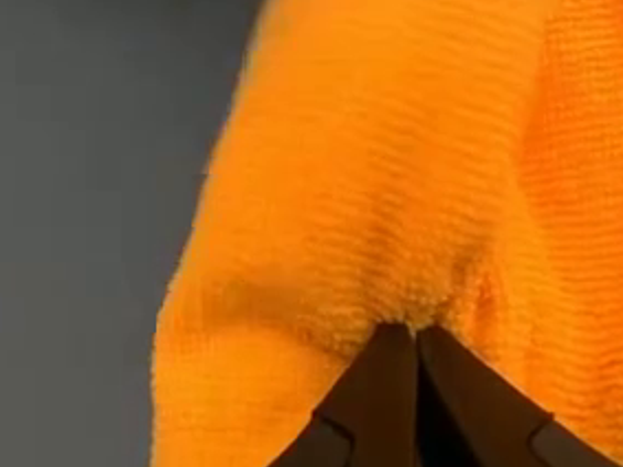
What distance separates the spot at (562, 227) from the camera? Report lengths in cm. Just the number.
=> 11.3
Quick one: depth of the spot at (577, 373)? Report lengths in cm. Just the number.
=> 10.3
Give me the range from the camera to the spot at (500, 289). Report lengths in cm. Just the number.
=> 10.3
What's the camera-distance offset of the spot at (135, 265) beyond the spot at (461, 49)? Report lengths in cm. Just the number.
=> 2.1
